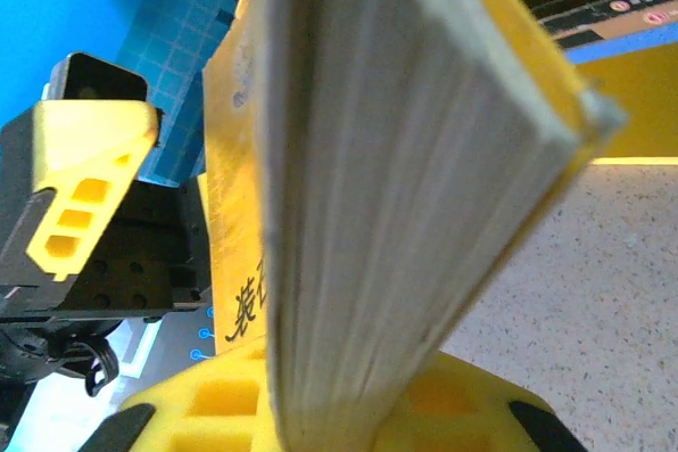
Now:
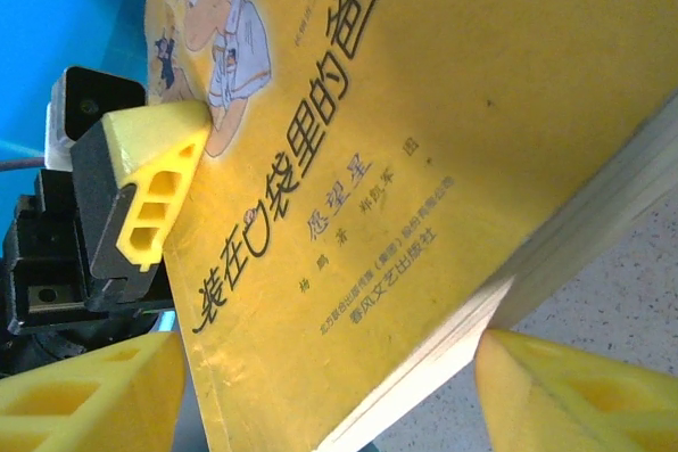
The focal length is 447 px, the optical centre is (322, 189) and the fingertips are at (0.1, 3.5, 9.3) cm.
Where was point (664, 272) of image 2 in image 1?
[640, 309]
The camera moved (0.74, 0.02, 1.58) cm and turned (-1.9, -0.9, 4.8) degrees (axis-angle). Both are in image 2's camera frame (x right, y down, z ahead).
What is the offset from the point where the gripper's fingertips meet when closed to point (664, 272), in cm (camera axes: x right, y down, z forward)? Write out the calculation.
Match in image 1: (640, 309)
Lens distortion: small
Without the rotation = (640, 309) rotated by (1.9, 0.9, -4.8) degrees = (657, 267)
Disparity in x = 657 − 664 = -7 px, too small to triangulate
Depth ≈ 26.0 cm
Right of the camera ≈ 20.2 cm
Down from the camera ≈ 4.9 cm
From the fingertips = (right, down, depth) − fingertips = (20.2, 4.9, 26.0) − (0.1, 3.5, 9.3) = (20.1, 1.4, 16.7) cm
Between the fingers? no
